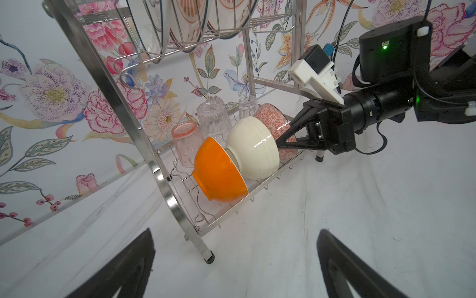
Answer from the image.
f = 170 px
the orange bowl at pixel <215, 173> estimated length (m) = 0.094
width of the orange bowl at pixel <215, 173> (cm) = 6.5
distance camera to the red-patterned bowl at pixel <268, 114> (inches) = 12.1
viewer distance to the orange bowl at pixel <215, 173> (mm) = 249
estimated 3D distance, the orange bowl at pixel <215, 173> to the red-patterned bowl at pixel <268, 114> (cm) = 14.1
